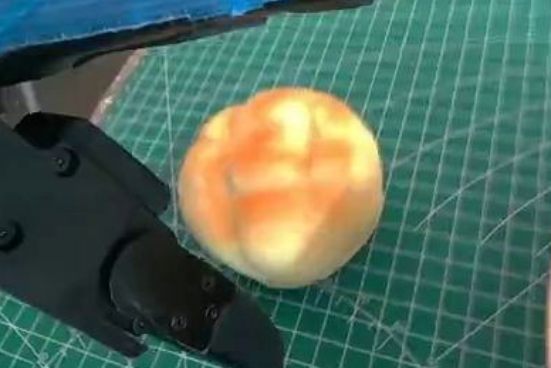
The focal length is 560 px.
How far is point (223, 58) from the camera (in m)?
0.299
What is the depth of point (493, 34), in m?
0.267
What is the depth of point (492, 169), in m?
0.224
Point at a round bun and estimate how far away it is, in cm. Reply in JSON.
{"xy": [284, 184], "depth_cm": 18.9}
